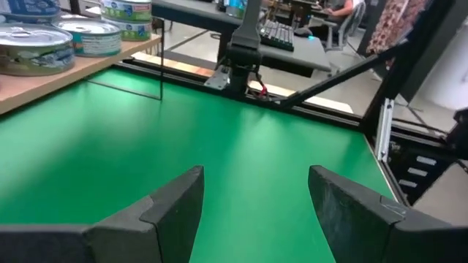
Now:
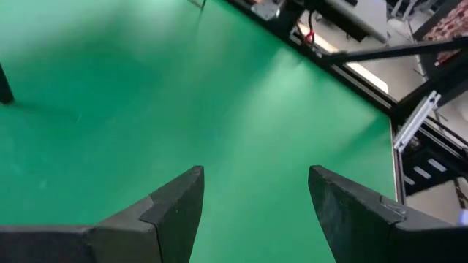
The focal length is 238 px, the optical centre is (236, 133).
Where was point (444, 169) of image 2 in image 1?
[434, 161]
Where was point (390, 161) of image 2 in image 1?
[380, 173]
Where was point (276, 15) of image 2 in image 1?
[228, 83]
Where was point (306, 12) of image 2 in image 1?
[252, 73]
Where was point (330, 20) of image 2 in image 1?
[278, 69]
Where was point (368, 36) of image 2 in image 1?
[315, 71]
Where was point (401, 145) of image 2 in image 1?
[383, 154]
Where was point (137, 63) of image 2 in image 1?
[112, 169]
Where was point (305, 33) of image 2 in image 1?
[259, 89]
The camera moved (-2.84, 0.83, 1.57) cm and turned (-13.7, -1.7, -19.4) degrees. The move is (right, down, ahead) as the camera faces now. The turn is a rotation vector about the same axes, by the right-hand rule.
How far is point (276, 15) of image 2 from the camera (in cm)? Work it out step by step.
In image 1: (228, 83)
Lens distortion: small
Corrected for the turn = (228, 83) rotated by (13.7, 1.7, 19.4) degrees = (263, 22)
Disparity in x = 263 - 276 = -13 px
Pixels from centre = 263 - 236 = 27 px
Depth = (focal length · move right - pixels from centre · move ahead) / disparity = (238 · (-2.84) - 27 · 1.57) / (-13) = (-675.92 - 42.39) / (-13) = -718.31 / (-13) = 55.3 cm
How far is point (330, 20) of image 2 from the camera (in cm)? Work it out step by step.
In image 1: (278, 69)
Lens distortion: small
Corrected for the turn = (278, 69) rotated by (13.7, 1.7, 19.4) degrees = (320, 24)
Disparity in x = 320 - 330 = -10 px
Pixels from centre = 320 - 236 = 84 px
Depth = (focal length · move right - pixels from centre · move ahead) / disparity = (238 · (-2.84) - 84 · 1.57) / (-10) = (-675.92 - 131.88) / (-10) = -807.8 / (-10) = 80.8 cm
